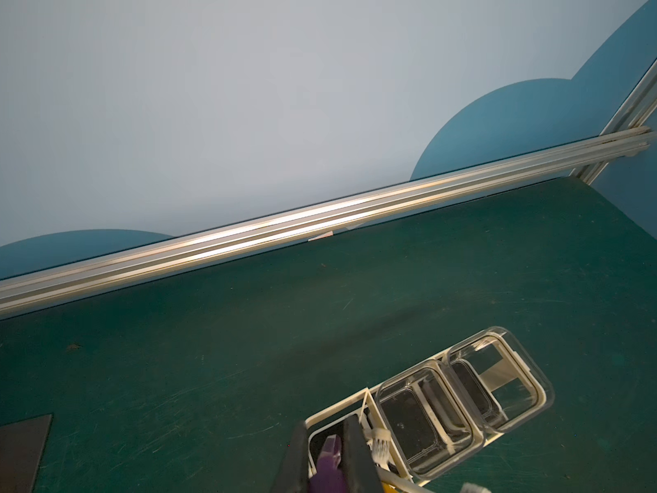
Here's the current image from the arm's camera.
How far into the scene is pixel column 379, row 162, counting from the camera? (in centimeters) 42.9 cm
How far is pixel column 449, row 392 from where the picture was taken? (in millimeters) 256 mm
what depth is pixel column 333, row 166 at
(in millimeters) 412 mm
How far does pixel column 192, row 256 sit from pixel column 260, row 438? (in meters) 0.235 m
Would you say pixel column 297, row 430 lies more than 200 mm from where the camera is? nope
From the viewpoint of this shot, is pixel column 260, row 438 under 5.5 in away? nope
